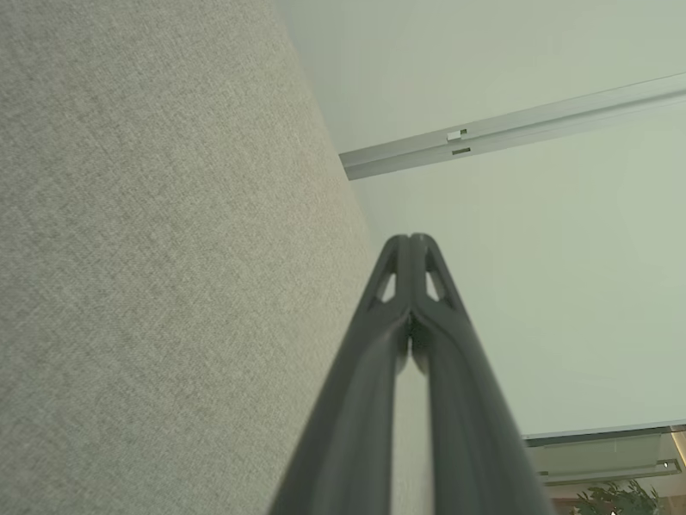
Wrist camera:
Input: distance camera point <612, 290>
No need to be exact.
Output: It's about 89cm away.
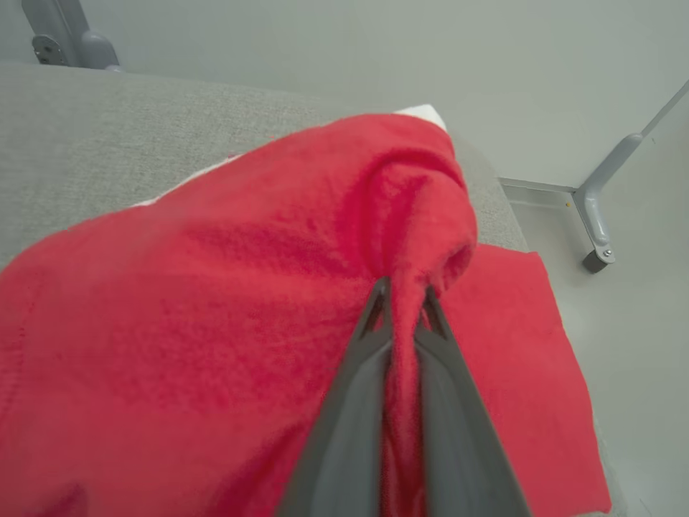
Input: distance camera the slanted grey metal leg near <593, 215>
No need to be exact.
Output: It's about 74cm away.
